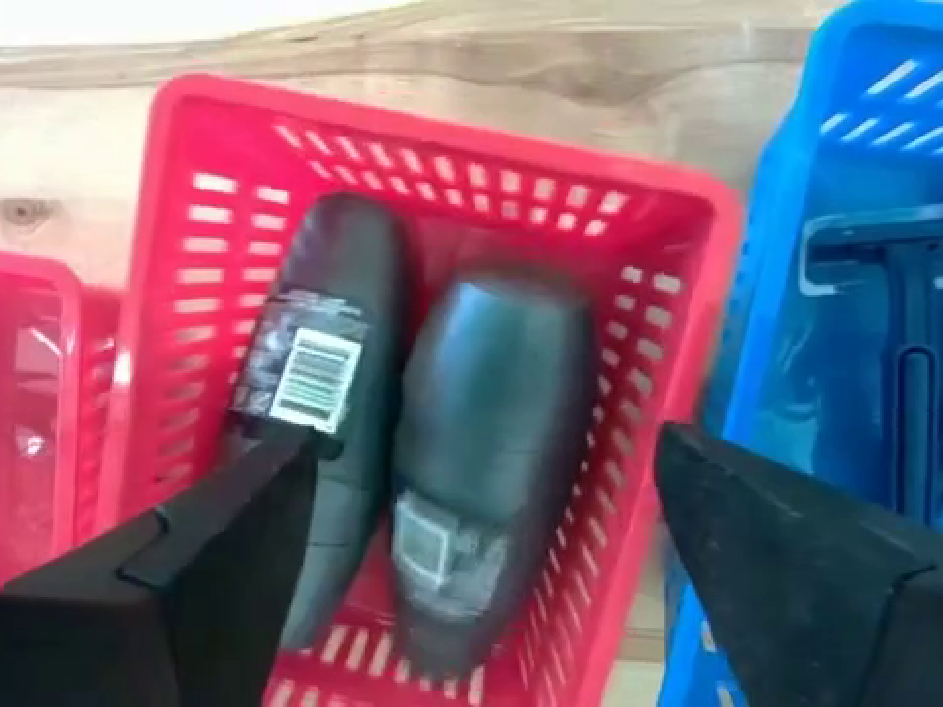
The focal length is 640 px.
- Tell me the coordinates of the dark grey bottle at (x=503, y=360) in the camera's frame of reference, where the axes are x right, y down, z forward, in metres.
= (0.013, 0.002, 0.135)
